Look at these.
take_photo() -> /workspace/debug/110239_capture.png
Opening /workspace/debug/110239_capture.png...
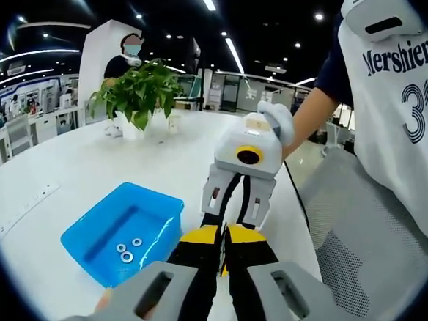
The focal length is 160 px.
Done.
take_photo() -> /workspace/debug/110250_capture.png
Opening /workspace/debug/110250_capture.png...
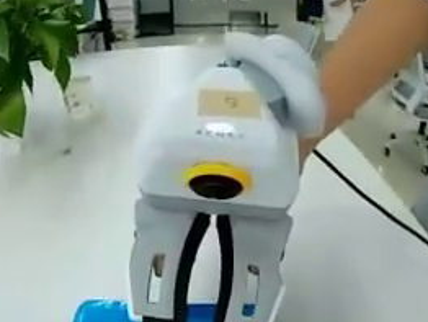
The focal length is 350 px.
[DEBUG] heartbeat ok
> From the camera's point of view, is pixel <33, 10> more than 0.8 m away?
No
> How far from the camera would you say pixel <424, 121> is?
1.90 m
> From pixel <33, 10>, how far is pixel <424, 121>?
2.18 m
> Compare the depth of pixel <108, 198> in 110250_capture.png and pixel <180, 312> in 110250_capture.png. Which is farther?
Pixel <108, 198> in 110250_capture.png
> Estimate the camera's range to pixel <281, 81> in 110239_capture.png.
4.90 m
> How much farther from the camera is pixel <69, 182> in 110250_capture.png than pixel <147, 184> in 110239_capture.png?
0.11 m
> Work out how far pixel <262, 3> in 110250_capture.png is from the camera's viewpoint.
5.55 m
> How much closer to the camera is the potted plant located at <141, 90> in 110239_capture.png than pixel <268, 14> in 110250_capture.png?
5.17 m
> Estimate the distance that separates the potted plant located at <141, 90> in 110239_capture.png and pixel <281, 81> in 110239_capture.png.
5.94 m
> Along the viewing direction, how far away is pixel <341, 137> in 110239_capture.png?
3.65 m
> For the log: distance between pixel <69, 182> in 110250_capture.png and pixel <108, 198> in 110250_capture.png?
0.08 m
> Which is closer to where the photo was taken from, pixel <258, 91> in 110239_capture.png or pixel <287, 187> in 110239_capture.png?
Pixel <287, 187> in 110239_capture.png
